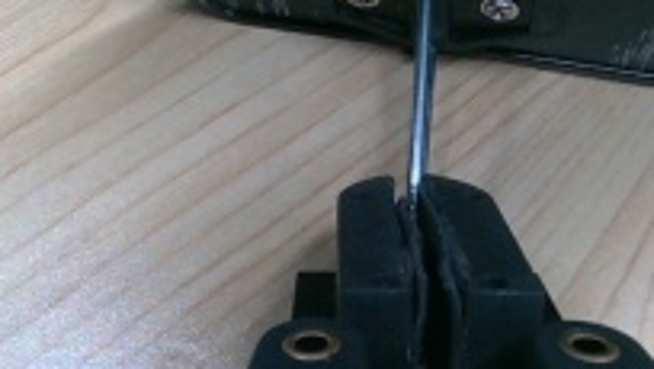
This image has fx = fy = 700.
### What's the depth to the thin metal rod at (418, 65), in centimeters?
10.1

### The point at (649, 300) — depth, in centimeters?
10.9

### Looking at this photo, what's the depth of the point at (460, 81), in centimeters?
13.6

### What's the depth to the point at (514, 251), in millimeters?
79

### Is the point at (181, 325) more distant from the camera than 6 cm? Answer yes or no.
Yes.

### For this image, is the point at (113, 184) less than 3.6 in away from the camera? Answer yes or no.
No.

